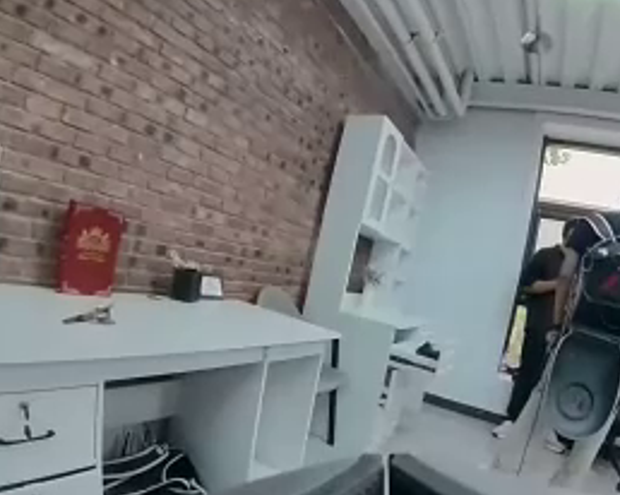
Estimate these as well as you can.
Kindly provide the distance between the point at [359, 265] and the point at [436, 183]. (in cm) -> 107.4
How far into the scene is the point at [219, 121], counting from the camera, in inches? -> 59.1
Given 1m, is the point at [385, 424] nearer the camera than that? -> no
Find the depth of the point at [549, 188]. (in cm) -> 272.9
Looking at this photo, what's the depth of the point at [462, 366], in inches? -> 103.0
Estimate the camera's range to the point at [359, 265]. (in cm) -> 258.0
